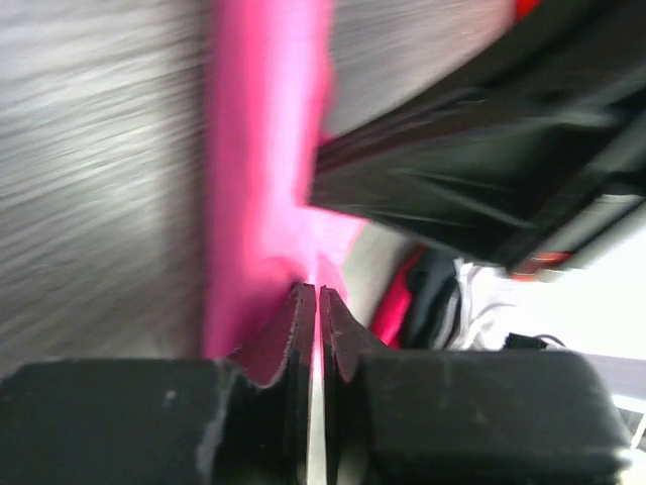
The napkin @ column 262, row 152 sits eleven centimetres from the camera.
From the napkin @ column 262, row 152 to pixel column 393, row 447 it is ten centimetres.
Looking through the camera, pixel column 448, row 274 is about twenty-nine centimetres away.
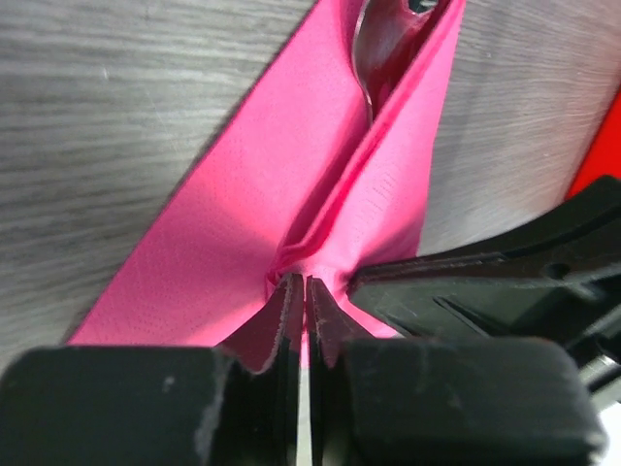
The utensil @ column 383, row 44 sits thirteen centimetres from the camera.
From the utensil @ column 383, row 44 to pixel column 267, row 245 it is eight centimetres.
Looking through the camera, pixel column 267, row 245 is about thirteen centimetres away.
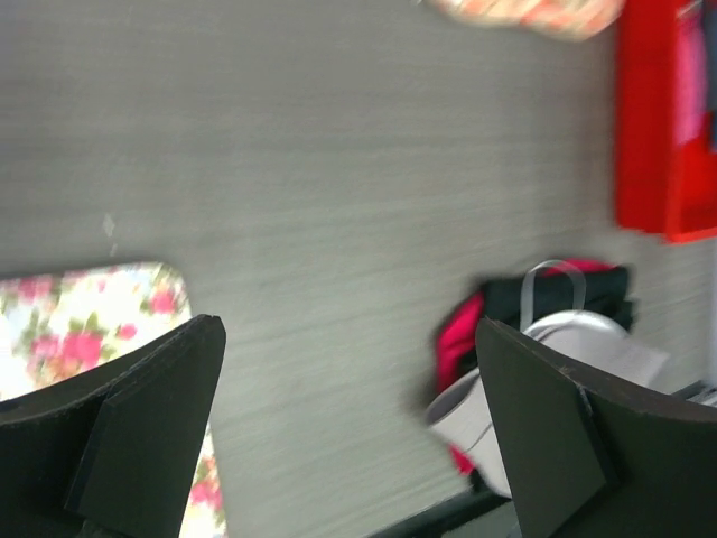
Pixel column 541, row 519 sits ten centimetres from the camera.
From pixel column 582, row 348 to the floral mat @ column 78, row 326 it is fifty centimetres.
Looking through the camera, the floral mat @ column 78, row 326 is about thirty centimetres away.
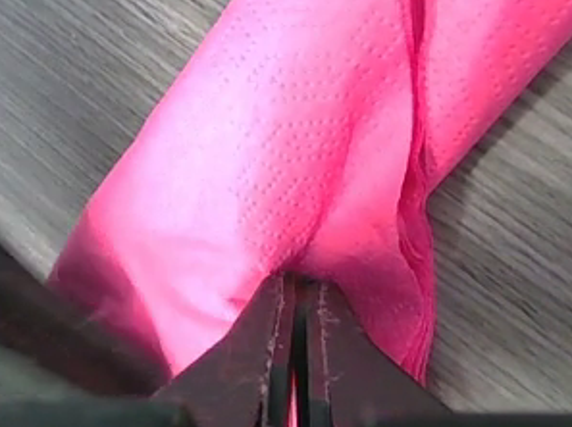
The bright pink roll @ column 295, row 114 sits twelve centimetres from the camera.
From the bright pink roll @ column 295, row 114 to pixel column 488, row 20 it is three centimetres.
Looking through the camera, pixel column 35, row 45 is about nineteen centimetres away.
